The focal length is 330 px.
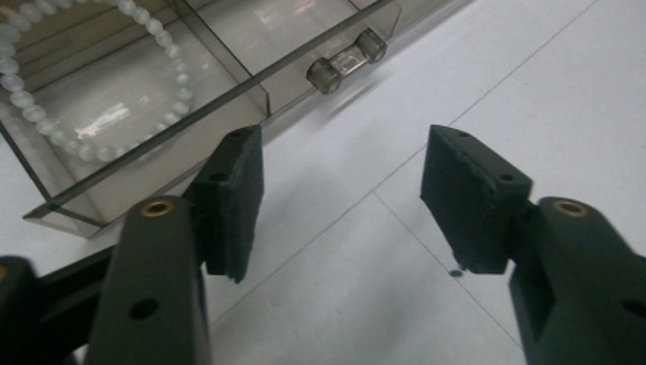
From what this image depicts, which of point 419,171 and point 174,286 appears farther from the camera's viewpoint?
point 419,171

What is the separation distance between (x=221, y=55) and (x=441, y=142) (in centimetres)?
9.8

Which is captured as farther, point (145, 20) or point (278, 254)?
point (145, 20)

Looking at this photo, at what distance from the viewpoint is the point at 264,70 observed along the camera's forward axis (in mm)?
109

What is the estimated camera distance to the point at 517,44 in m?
0.161

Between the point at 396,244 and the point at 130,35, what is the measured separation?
0.464ft

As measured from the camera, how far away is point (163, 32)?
5.46 inches

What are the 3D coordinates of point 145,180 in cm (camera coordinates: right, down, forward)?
(-6.6, -0.1, 12.3)

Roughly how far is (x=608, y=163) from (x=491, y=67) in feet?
0.212

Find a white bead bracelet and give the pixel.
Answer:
(47, 114)

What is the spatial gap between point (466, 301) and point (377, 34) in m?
0.108

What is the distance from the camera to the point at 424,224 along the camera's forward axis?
0.125 metres

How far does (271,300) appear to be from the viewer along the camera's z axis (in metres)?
0.111

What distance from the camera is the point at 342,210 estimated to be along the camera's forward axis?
0.124 m

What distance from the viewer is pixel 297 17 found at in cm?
15.8

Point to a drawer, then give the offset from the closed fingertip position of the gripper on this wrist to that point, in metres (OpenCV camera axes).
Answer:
[154, 137], offset (-0.055, -0.009, -0.009)

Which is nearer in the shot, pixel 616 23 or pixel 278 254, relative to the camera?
pixel 278 254

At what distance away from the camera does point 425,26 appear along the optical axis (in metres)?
0.161

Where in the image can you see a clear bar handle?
(346, 63)

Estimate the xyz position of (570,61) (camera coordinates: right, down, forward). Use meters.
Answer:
(0.120, -0.059, 0.159)
